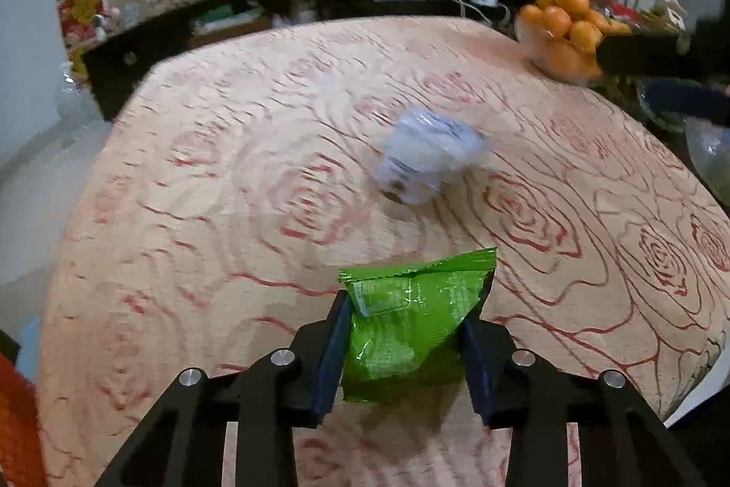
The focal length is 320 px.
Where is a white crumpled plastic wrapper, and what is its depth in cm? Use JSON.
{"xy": [431, 162], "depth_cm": 16.7}
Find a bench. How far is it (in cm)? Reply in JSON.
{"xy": [197, 210], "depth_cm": 18.0}
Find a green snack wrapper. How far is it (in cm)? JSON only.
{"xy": [416, 322], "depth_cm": 10.6}
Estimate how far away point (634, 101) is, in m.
0.38
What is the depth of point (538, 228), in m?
0.19
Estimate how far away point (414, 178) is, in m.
0.17
